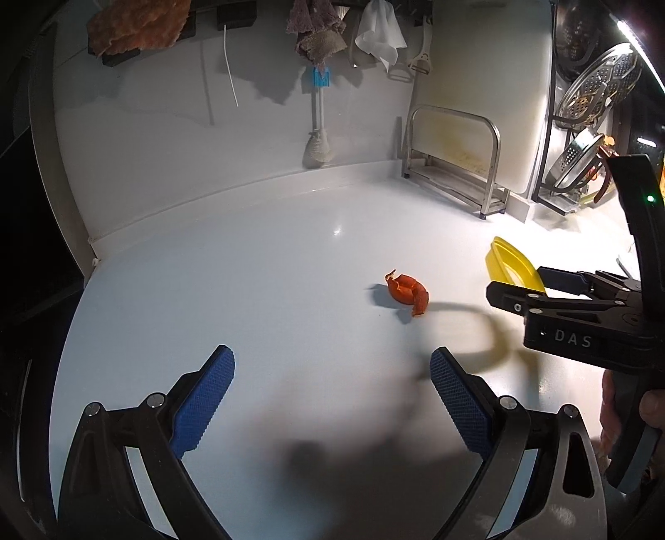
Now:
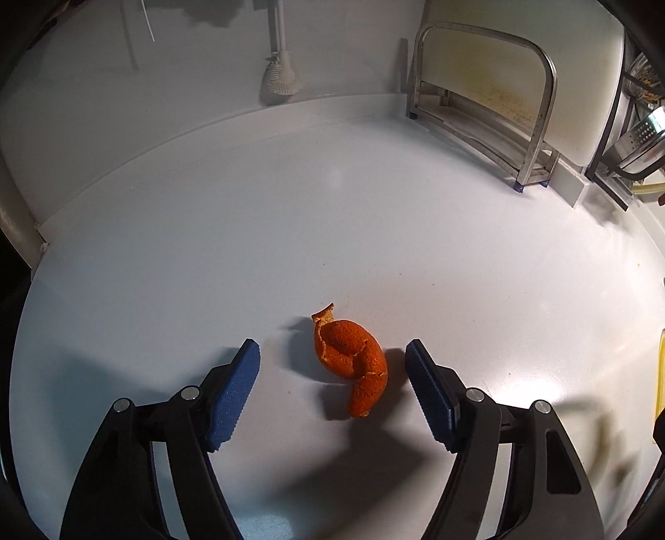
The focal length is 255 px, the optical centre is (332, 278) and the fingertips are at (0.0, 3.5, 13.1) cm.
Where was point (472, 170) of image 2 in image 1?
[450, 210]
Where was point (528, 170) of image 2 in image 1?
[487, 203]
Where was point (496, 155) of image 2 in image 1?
[466, 198]
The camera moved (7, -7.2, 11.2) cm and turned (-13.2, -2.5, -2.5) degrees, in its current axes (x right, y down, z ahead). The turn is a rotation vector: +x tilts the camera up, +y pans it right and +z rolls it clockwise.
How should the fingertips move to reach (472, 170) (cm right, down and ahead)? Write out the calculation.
Same point in image 1: (450, 210)
Lens distortion: too large to triangulate
Estimated depth ≈ 23.1 cm
Right of the camera ≈ 15.3 cm
Down from the camera ≈ -11.8 cm
From the fingertips = (right, down, depth) - fingertips = (15.3, -11.8, 23.1) - (0.0, 3.5, 13.1) = (15.3, -15.3, 10.0) cm
If I closed now, would that point be between the fingertips? no
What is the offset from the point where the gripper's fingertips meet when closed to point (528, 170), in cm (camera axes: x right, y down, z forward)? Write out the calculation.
Same point in image 1: (487, 203)
Lens distortion: too large to triangulate
Estimated depth ≈ 18.6 cm
Right of the camera ≈ 20.1 cm
Down from the camera ≈ -11.1 cm
From the fingertips = (right, down, depth) - fingertips = (20.1, -11.1, 18.6) - (0.0, 3.5, 13.1) = (20.1, -14.6, 5.5) cm
If I closed now, would that point be between the fingertips? no
